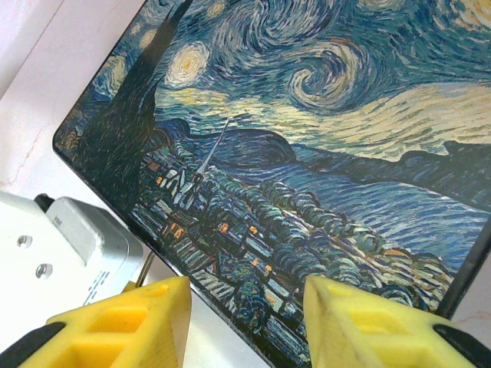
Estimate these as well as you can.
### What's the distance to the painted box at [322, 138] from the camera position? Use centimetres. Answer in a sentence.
It's 11 cm away.

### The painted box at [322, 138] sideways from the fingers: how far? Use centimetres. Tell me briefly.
About 3 cm right.

